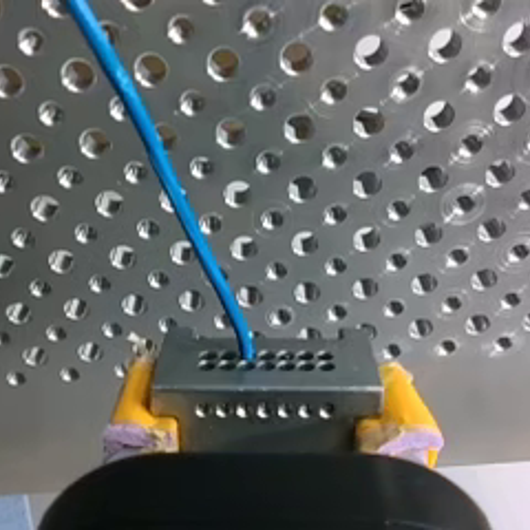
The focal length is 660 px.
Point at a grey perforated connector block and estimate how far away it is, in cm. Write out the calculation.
Pixel: (283, 403)
Edge pixels: (153, 389), (380, 392)
Apparent size = √((380 − 153)² + (392 − 389)²) = 227 px
True size ≈ 3.9 cm
Depth = focal length × true size / apparent size = 660 × 3.9 / 227 = 11.3 cm
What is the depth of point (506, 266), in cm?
22.1
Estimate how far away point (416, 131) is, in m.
0.19
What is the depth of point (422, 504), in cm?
8.0
